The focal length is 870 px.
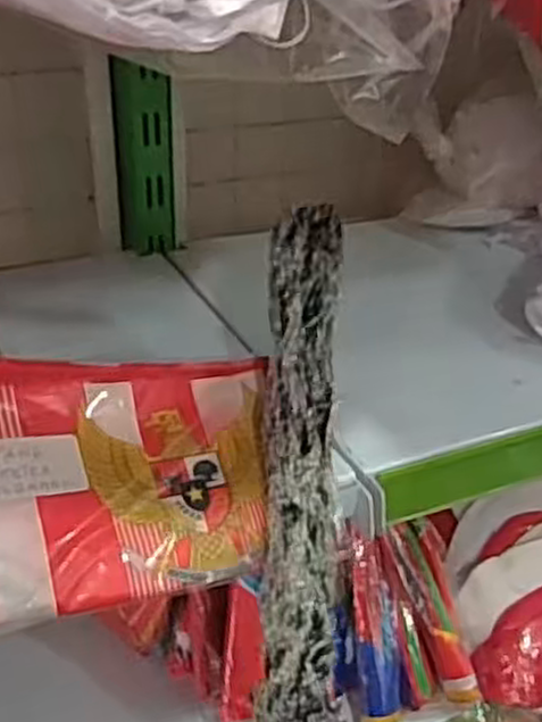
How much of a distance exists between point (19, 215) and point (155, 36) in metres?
0.528

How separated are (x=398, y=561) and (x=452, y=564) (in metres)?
0.086

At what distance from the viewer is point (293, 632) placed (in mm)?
442

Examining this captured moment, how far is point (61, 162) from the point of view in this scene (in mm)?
733

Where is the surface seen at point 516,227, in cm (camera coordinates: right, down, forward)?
(24.0, -12.6, 85.6)

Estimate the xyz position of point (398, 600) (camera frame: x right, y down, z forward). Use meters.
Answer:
(0.113, 0.213, 0.741)

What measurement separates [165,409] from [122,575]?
0.104m

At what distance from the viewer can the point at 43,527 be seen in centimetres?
44.7

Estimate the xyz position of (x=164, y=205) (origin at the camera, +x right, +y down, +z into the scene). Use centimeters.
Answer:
(-8.7, -12.5, 76.1)

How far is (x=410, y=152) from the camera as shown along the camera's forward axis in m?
0.873

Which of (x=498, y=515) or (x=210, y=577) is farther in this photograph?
(x=498, y=515)

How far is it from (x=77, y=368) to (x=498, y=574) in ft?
1.531

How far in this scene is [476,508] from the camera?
2.754 ft

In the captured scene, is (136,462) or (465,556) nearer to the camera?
(136,462)

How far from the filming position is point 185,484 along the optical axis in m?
0.494

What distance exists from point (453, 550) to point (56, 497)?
0.466 m

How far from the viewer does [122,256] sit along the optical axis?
77.6 centimetres

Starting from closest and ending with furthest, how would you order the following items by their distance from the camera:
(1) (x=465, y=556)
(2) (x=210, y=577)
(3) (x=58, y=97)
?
(2) (x=210, y=577)
(3) (x=58, y=97)
(1) (x=465, y=556)

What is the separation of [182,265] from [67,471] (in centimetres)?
31.9

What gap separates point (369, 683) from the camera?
2.331ft

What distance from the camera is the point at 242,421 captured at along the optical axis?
527mm

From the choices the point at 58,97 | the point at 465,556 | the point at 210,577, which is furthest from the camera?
the point at 465,556
